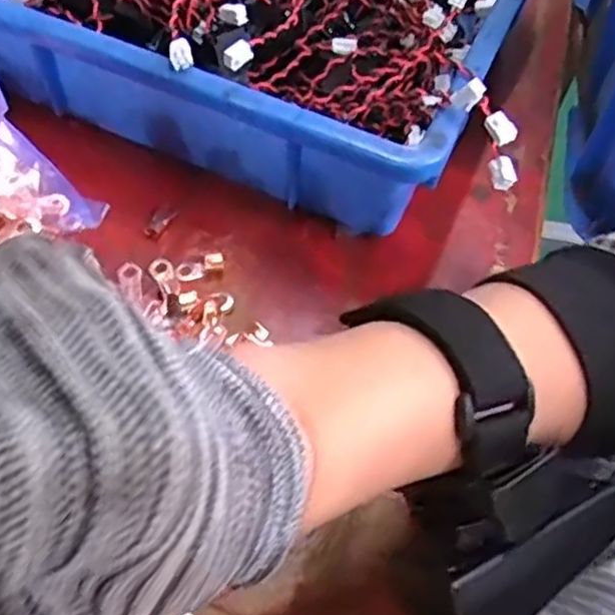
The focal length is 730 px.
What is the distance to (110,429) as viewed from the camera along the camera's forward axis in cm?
10.5

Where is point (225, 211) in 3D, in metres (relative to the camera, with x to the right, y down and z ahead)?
(-0.044, -0.053, 0.396)

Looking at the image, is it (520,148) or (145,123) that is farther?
(520,148)

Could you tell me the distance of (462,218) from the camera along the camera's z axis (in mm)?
410

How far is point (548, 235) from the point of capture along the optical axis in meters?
0.39

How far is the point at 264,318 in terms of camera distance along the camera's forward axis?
363 millimetres

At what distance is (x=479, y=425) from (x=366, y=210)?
185mm

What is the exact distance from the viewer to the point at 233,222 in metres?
0.39

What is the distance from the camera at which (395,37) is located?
424 mm

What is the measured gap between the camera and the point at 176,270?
1.225ft

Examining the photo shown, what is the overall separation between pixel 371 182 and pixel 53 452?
25.9cm

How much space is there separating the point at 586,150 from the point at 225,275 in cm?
25.3

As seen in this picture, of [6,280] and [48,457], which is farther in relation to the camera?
[6,280]

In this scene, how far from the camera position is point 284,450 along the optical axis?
0.17m

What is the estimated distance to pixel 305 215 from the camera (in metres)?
0.39

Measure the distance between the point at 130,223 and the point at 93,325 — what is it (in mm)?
289

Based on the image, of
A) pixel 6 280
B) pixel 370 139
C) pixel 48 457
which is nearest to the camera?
pixel 48 457

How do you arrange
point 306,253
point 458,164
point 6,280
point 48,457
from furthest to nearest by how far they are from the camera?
point 458,164 > point 306,253 > point 6,280 > point 48,457

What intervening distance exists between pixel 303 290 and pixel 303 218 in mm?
45

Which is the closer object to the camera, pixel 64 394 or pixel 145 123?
pixel 64 394

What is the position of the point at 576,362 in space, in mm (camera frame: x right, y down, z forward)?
(83, 16, 225)

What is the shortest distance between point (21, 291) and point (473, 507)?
5.19 inches

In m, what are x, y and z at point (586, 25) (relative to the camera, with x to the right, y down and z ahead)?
(0.241, -0.244, 0.607)
